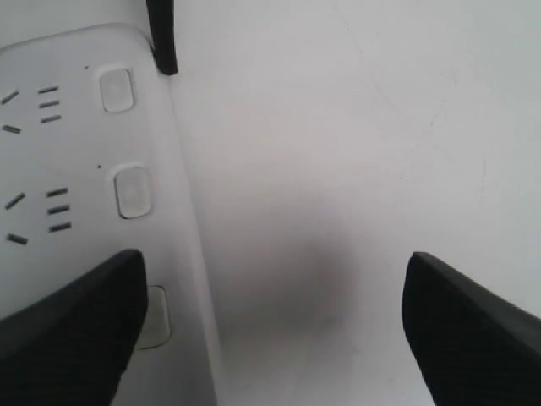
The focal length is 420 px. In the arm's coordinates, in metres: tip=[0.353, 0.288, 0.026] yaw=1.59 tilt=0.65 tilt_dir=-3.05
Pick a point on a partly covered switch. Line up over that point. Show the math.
Partly covered switch: pixel (158, 317)
Going straight down, the gripper lands at: (277, 304)
Gap right in the picture ≈ -0.037 m
Gap up in the picture ≈ -0.004 m
Picture right, in the arm's axes = (cos(yaw), sin(yaw)) = (cos(1.59), sin(1.59)) = (-0.019, 1.000)
Picture up, in the arm's axes = (-sin(yaw), cos(yaw)) = (-1.000, -0.019)
Move = gap right × picture right + gap up × picture up = -0.037 × (-0.019, 1.000) + (-0.004) × (-1.000, -0.019) = (0.005, -0.037) m
New position = tip + move = (0.353, 0.288) + (0.005, -0.037) = (0.358, 0.251) m
Distance to move = √(0.005² + (-0.037)²) = 0.037 m
Lined up to begin with (within 0.02 m)? 0.037 ≥ 0.02, so no
